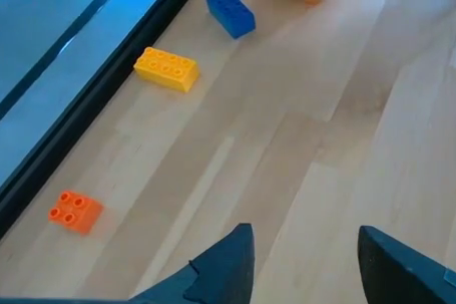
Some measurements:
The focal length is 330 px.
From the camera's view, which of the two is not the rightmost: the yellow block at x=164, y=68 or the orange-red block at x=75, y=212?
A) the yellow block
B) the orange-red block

B

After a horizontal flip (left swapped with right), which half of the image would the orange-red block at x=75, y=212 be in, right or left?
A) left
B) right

B

